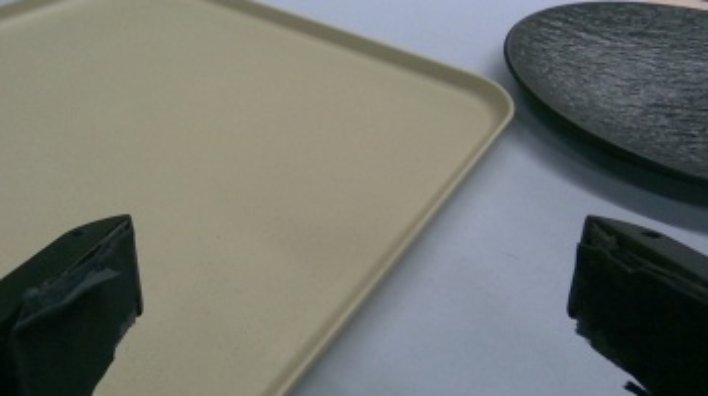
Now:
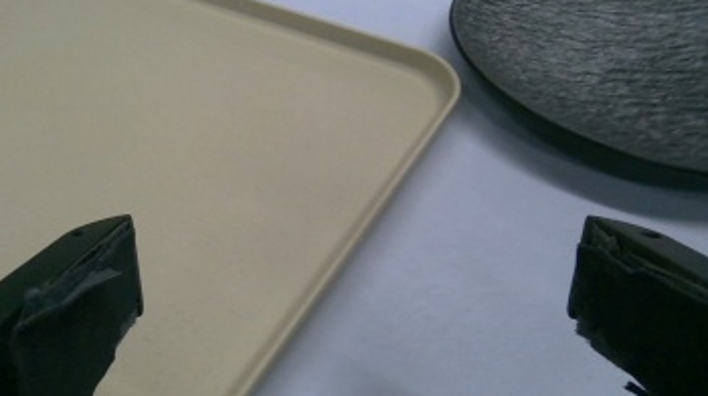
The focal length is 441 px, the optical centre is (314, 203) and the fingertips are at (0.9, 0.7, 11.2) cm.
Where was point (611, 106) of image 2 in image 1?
[652, 133]
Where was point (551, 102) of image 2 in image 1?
[598, 125]
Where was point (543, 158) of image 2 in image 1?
[587, 173]
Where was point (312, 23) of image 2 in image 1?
[379, 47]
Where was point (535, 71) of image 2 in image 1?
[581, 100]
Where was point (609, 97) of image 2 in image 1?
[651, 127]
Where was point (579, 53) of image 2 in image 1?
[622, 89]
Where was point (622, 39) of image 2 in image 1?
[661, 80]
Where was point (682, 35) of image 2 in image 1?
out of view
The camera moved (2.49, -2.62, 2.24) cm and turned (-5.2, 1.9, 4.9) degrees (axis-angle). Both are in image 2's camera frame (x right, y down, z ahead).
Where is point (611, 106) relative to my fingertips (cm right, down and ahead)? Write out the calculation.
Match in image 1: (652, 133)
Lens distortion: small
With the camera's turn undone = (652, 133) rotated by (5.2, -1.9, -4.9) degrees = (627, 65)
Disparity in y = 65 - 106 = -41 px
Pixels from centre = 65 - 203 = -138 px
Depth = (focal length * move down - pixels from centre * move ahead) / disparity = (441 * (-2.62) - (-138) * 2.24) / (-41) = (-1155.42 - (-309.12)) / (-41) = -846.3 / (-41) = 20.6 cm
Right of the camera = (x - centre x) * depth / focal length = (611 - 314) * 20.6 / 441 = 13.9 cm
Down from the camera = (y - centre y) * depth / focal length = (106 - 203) * 20.6 / 441 = -4.5 cm
Offset = (right, down, depth) - fingertips = (13.9, -4.5, 20.6) - (0.9, 0.7, 11.2) = (13.0, -5.2, 9.4) cm
Would closing now pinch that exact spot? no
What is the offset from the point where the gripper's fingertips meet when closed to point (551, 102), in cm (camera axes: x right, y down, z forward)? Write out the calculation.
Match in image 1: (598, 125)
Lens distortion: small
With the camera's turn undone = (598, 125) rotated by (5.2, -1.9, -4.9) degrees = (575, 61)
Disparity in y = 61 - 102 = -41 px
Pixels from centre = 61 - 203 = -142 px
Depth = (focal length * move down - pixels from centre * move ahead) / disparity = (441 * (-2.62) - (-142) * 2.24) / (-41) = (-1155.42 - (-318.08)) / (-41) = -837.34 / (-41) = 20.4 cm
Right of the camera = (x - centre x) * depth / focal length = (551 - 314) * 20.4 / 441 = 11.0 cm
Down from the camera = (y - centre y) * depth / focal length = (102 - 203) * 20.4 / 441 = -4.7 cm
Offset = (right, down, depth) - fingertips = (11.0, -4.7, 20.4) - (0.9, 0.7, 11.2) = (10.1, -5.4, 9.2) cm
Would closing now pinch that exact spot? no
